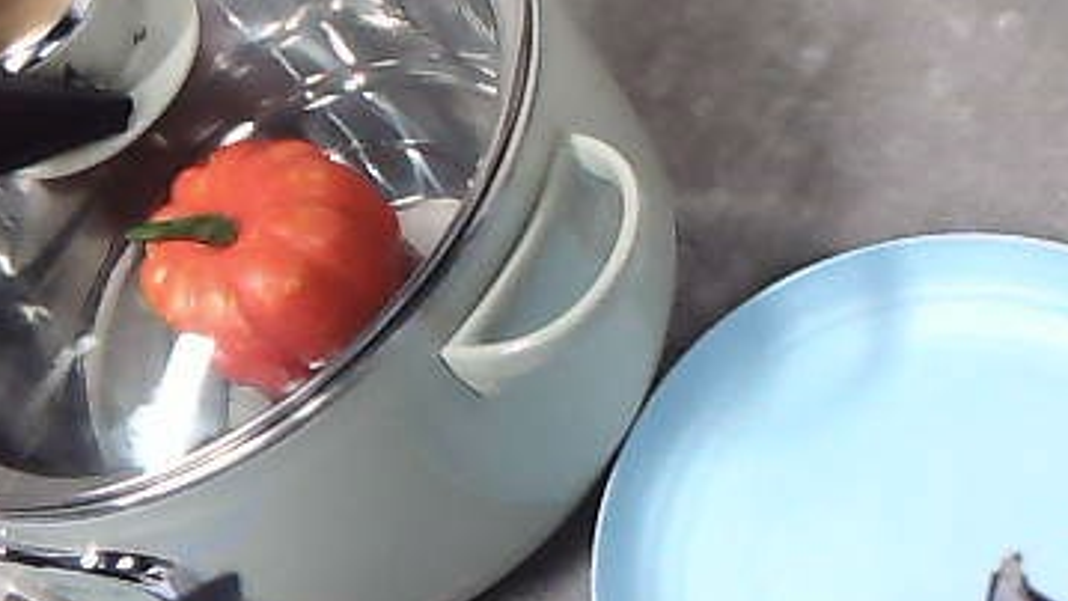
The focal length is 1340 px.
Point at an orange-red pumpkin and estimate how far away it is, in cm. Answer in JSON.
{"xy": [266, 260], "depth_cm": 40.1}
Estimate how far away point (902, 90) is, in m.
0.475
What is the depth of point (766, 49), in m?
0.507
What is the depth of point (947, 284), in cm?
41.4
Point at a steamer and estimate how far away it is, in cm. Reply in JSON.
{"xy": [539, 388], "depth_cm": 36.9}
